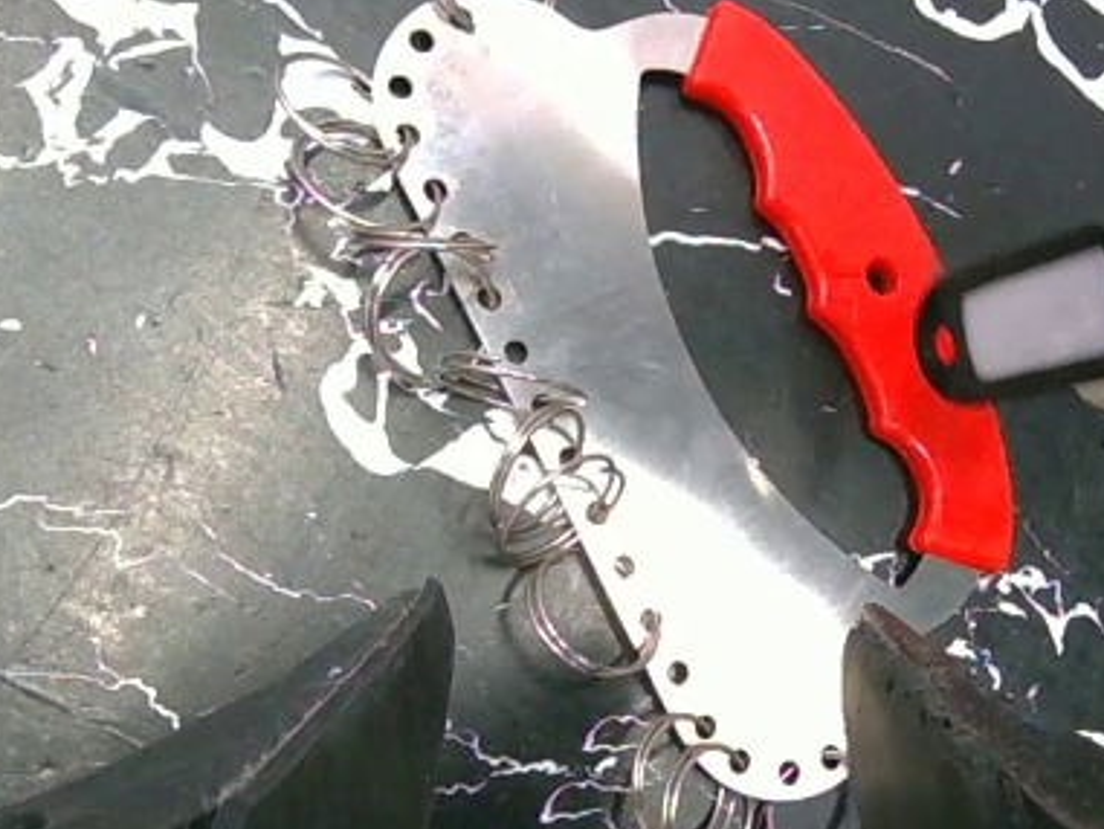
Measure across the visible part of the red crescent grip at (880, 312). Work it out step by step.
True size ≈ 11.7 cm
Endpoints: (727, 4), (1005, 564)
Size in the image = √((1005 - 727)² + (564 - 4)²) = 625 px
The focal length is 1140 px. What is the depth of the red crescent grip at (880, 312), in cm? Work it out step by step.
Distance from the camera = focal length × true size / size in the image = 1140 × 11.7 / 625 = 21.3 cm
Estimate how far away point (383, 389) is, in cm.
18.4
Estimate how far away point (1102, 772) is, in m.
0.090
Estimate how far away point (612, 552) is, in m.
0.190
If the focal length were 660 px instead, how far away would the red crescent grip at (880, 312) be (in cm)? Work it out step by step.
Distance from the camera = focal length × true size / size in the image = 660 × 11.7 / 625 = 12.4 cm
